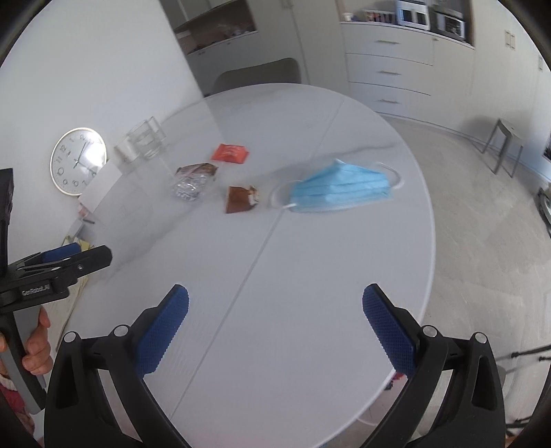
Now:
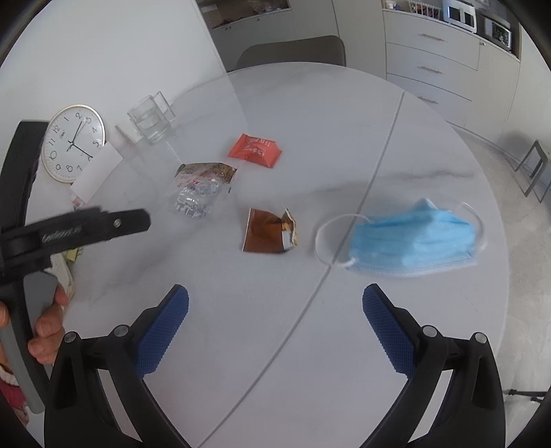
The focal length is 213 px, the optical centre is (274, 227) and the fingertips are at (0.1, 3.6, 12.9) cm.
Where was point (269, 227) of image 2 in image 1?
[241, 193]
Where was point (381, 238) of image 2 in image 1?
[308, 187]
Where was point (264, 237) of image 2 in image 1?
[238, 202]
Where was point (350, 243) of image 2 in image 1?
[291, 194]
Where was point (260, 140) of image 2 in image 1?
[233, 146]
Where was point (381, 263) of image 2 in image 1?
[312, 203]
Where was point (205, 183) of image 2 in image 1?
[196, 178]
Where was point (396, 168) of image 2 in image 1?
[329, 150]
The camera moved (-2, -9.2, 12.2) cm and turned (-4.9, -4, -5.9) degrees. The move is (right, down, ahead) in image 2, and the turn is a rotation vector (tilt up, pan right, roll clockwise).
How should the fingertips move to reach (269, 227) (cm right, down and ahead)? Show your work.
In image 1: (241, 193)
Lens distortion: small
With the camera's turn undone = (241, 193) rotated by (4.9, 4, 5.9) degrees = (260, 172)
Disparity in y = 172 − 227 = -55 px
Pixels from centre = 172 − 227 = -55 px
Depth = (focal length × move down − pixels from centre × move ahead) ÷ disparity = (213 × (-9.2) − (-55) × 12.2) ÷ (-55) = (-1959.6 − (-671)) ÷ (-55) = -1288.6 ÷ (-55) = 23.4 cm
Right of the camera = (x − centre x) × depth ÷ focal length = (269 − 274) × 23.4 ÷ 213 = -0.5 cm
Down from the camera = (y − centre y) × depth ÷ focal length = (227 − 227) × 23.4 ÷ 213 = 0.0 cm
Offset = (right, down, depth) − fingertips = (-0.5, 0.0, 23.4) − (0.1, 3.6, 12.9) = (-0.6, -3.6, 10.5) cm
Would closing now pinch that exact spot? no
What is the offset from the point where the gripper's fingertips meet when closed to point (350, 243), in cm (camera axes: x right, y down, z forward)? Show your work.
In image 1: (291, 194)
Lens distortion: small
With the camera's turn undone = (291, 194) rotated by (4.9, 4, 5.9) degrees = (311, 177)
Disparity in y = 177 − 243 = -66 px
Pixels from centre = 177 − 227 = -50 px
Depth = (focal length × move down − pixels from centre × move ahead) ÷ disparity = (213 × (-9.2) − (-50) × 12.2) ÷ (-66) = (-1959.6 − (-610)) ÷ (-66) = -1349.6 ÷ (-66) = 20.4 cm
Right of the camera ≈ 7.6 cm
Down from the camera ≈ 1.6 cm
Offset = (right, down, depth) − fingertips = (7.6, 1.6, 20.4) − (0.1, 3.6, 12.9) = (7.5, -2.0, 7.5) cm
Would closing now pinch that exact spot? no
